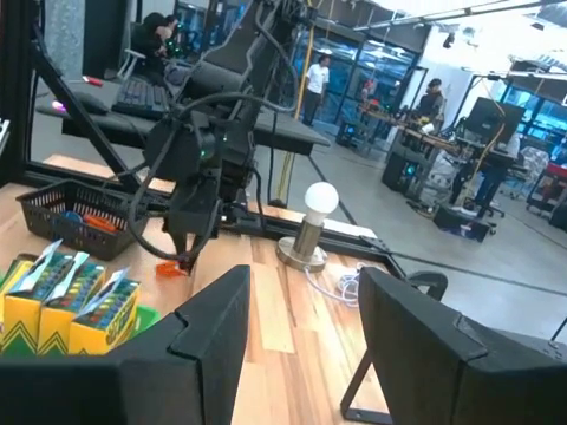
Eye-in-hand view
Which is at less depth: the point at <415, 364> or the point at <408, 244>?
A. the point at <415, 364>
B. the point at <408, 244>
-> A. the point at <415, 364>
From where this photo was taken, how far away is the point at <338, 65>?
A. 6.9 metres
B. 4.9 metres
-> B. 4.9 metres
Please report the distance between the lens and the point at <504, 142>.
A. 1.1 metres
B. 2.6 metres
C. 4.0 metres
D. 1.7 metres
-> C. 4.0 metres
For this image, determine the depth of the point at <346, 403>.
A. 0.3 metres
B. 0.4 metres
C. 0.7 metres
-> B. 0.4 metres
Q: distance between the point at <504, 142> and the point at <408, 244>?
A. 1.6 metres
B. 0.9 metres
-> A. 1.6 metres
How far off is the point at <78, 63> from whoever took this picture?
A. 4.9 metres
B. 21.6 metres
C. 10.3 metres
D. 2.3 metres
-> A. 4.9 metres
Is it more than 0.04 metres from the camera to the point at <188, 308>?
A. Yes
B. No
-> A. Yes
